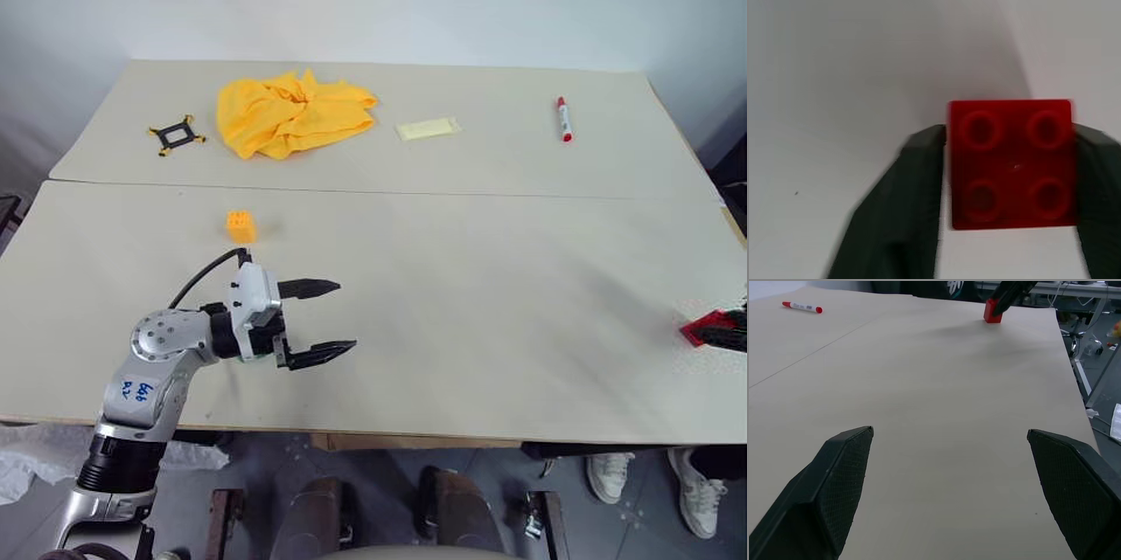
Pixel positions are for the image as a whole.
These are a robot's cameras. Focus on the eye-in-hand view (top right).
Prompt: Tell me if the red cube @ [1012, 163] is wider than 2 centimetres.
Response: yes

